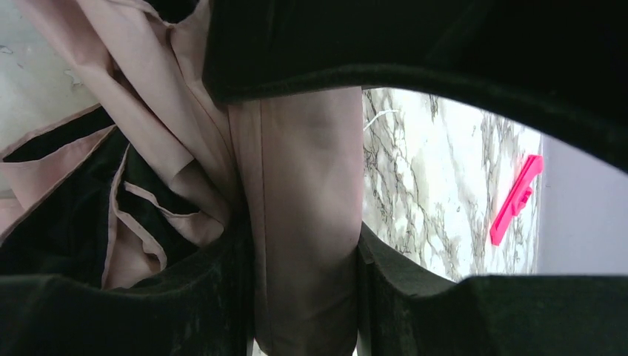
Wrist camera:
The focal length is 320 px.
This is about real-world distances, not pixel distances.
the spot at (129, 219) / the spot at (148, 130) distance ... 3.4 cm.
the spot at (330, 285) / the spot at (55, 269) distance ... 8.7 cm.
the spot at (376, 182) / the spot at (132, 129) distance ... 16.1 cm.
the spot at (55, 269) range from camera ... 10.0 cm.
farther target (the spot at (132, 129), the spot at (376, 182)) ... The spot at (376, 182).
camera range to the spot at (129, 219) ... 10.5 cm.
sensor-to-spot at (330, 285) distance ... 10.5 cm.
